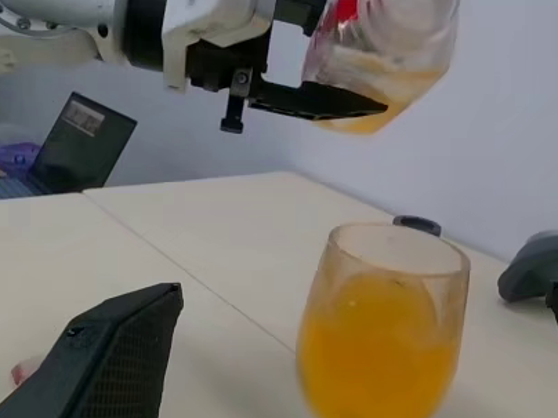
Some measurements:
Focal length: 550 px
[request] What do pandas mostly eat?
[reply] Mostly bamboo
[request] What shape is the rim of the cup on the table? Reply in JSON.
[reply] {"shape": "round"}
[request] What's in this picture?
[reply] A robot arm holds a tilted clear container of orange liquid above a pale table, where a clear cup of orange liquid stands, with a laptop in the background.
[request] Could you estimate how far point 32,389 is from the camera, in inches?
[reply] 2.6
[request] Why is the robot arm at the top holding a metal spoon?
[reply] It isn't holding a spoon; it's gripping a clear container with orange liquid in it.
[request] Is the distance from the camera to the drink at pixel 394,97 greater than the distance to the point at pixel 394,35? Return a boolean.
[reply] true
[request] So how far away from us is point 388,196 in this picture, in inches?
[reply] 30.3
